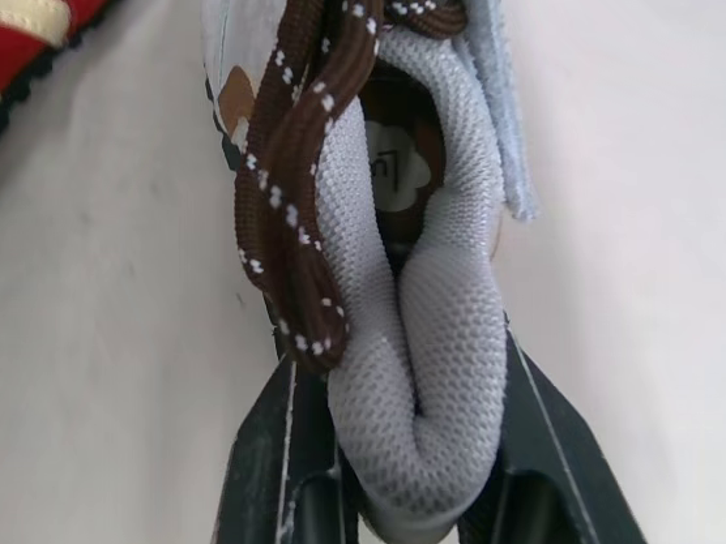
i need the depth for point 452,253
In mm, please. Estimated at 66 mm.
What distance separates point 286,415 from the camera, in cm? 6.3 cm or so.
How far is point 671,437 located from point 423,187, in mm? Just about 98 mm.
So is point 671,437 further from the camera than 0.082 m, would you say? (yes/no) Yes.
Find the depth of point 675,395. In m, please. The camera is 0.131 m from point 675,395.
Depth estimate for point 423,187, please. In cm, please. 7.9 cm from the camera.
